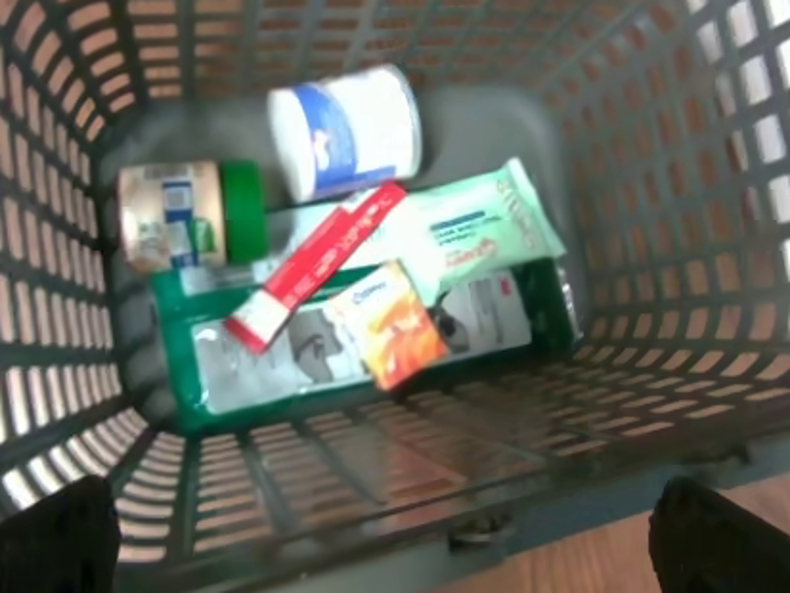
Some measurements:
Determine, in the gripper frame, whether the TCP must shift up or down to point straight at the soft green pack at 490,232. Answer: Move the gripper down.
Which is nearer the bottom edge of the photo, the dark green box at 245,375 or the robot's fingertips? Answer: The robot's fingertips are nearer the bottom of the photo than the dark green box at 245,375.
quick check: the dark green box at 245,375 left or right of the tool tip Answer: Going by the photo, left.
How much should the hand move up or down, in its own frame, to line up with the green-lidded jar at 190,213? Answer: It's 1.9in down in the gripper's frame.
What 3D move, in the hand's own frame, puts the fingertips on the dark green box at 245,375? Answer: You'd move 3.6in left, 6.4in down and 10.8in forward.
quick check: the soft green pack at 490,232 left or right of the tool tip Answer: Going by the photo, right.
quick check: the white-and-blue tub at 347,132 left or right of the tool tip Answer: Going by the photo, left.
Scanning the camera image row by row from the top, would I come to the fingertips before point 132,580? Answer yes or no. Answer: Yes.
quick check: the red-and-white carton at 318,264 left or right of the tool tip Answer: Going by the photo, left.
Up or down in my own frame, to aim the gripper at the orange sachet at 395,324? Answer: You'd move down.
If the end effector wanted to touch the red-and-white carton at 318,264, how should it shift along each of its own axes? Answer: You'd move 1.8in left, 4.0in down and 12.7in forward.
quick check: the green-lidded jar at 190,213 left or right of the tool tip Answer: Going by the photo, left.
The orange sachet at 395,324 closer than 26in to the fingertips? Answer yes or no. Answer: Yes
